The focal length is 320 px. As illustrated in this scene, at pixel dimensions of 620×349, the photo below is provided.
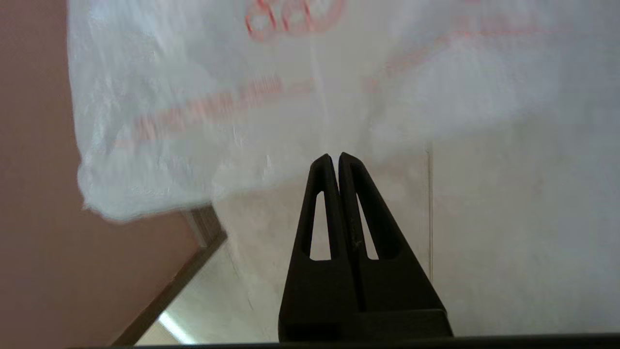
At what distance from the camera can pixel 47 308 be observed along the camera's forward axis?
0.284 meters

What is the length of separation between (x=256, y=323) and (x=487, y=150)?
0.500 m

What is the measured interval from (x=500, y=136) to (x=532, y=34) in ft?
0.308

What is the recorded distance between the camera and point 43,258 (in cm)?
28.2

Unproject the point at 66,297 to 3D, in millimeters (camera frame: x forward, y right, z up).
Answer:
(298, -229, -114)

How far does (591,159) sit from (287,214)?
1.085 ft

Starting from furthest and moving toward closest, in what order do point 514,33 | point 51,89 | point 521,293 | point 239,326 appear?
1. point 239,326
2. point 521,293
3. point 51,89
4. point 514,33

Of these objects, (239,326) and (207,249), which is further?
(239,326)

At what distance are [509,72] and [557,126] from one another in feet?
0.269

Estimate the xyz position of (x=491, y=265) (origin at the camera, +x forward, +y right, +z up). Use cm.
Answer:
(37.4, 21.7, -10.5)

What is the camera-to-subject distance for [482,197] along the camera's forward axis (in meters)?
0.333

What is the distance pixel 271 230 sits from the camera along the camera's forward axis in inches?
18.05

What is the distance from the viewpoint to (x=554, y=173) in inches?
11.71

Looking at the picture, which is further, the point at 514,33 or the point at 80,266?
the point at 80,266

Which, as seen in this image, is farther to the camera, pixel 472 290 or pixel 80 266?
pixel 472 290

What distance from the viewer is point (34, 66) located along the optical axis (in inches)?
11.02

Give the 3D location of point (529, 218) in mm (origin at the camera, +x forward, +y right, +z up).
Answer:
(328, 229, -43)

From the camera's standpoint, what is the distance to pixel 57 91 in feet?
0.972

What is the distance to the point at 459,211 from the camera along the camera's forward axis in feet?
1.150

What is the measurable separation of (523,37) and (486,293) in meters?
0.306

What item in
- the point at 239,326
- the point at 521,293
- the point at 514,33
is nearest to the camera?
the point at 514,33

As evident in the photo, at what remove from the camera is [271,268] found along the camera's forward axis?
49.8cm

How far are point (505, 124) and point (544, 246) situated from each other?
0.151m
